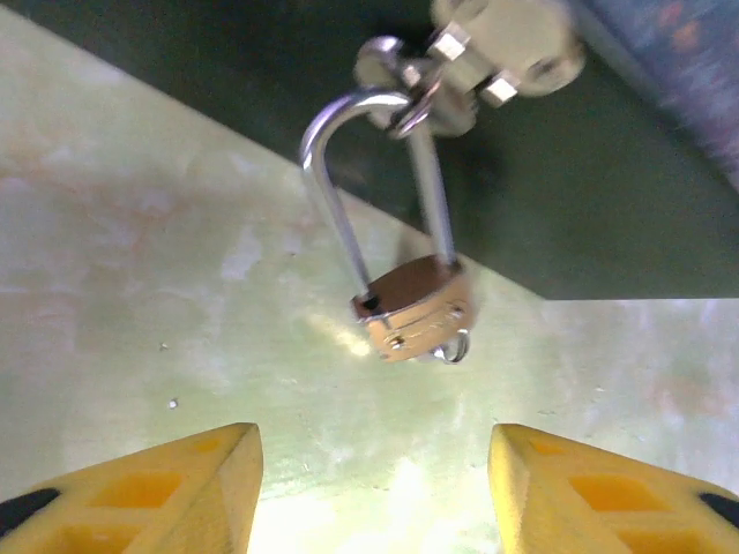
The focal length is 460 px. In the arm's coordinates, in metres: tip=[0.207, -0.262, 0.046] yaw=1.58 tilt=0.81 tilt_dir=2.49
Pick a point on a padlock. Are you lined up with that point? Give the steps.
Padlock: at (413, 312)
Where the gripper would land if it went straight down: (306, 395)
Gap right in the picture ≈ 0.014 m
Gap up in the picture ≈ 0.023 m
Picture right, in the arm's axes = (cos(yaw), sin(yaw)) = (cos(1.58), sin(1.58)) = (-0.009, 1.000)
Picture up, in the arm's axes = (-sin(yaw), cos(yaw)) = (-1.000, -0.009)
Move = gap right × picture right + gap up × picture up = 0.014 × (-0.009, 1.000) + 0.023 × (-1.000, -0.009) = (-0.023, 0.014) m
New position = tip + move = (0.207, -0.262) + (-0.023, 0.014) = (0.184, -0.248) m
Length of the move = √((-0.023)² + 0.014²) = 0.027 m
Lined up (within 0.02 m)? 0.027 ≥ 0.02, so no
